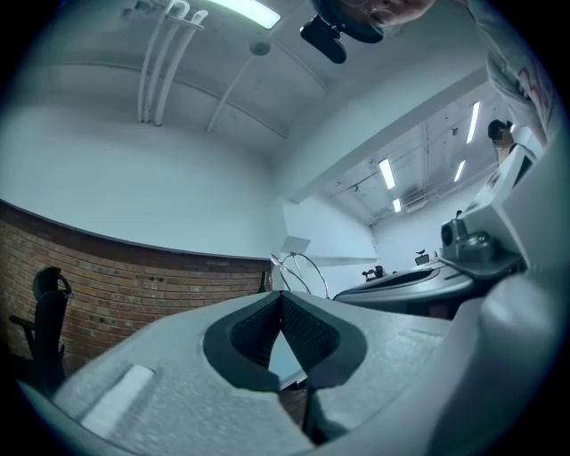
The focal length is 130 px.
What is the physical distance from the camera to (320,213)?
2638 mm

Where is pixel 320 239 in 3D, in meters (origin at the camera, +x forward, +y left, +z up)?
(2.239, -0.611, -0.202)

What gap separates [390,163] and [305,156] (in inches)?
101.72

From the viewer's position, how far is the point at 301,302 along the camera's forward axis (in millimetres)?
86

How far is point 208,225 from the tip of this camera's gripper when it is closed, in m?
1.169

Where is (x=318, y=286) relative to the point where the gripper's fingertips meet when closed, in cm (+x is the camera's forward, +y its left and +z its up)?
(172.7, -48.9, -81.1)

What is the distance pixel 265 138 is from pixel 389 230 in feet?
19.817

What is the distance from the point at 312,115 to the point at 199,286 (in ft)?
7.783

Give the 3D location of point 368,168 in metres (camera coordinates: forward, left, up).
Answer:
(2.659, -1.932, 1.352)

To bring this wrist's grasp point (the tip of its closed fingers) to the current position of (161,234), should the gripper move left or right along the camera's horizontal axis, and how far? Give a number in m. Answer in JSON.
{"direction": "left", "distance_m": 0.905}

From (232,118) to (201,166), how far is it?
2.835 ft

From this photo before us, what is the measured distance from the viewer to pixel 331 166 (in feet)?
4.089

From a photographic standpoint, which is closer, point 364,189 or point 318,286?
point 318,286

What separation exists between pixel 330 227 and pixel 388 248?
4.264 meters

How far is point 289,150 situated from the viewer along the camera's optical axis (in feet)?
5.885

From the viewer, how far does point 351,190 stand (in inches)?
130.75

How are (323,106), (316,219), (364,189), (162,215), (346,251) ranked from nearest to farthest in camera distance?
(162,215), (323,106), (316,219), (346,251), (364,189)

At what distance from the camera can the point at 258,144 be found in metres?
1.903

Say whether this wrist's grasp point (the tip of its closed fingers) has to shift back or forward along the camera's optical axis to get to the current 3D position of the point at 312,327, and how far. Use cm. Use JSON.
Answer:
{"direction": "back", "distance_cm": 4.1}

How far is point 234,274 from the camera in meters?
1.193

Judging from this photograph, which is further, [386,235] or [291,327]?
[386,235]

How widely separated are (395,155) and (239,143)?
10.905 feet

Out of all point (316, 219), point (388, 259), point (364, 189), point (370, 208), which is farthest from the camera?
point (388, 259)

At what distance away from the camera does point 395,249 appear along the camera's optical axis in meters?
4.691

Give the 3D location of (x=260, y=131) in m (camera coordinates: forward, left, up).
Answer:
(1.708, 0.349, 1.408)

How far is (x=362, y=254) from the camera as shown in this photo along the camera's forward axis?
3.575 meters
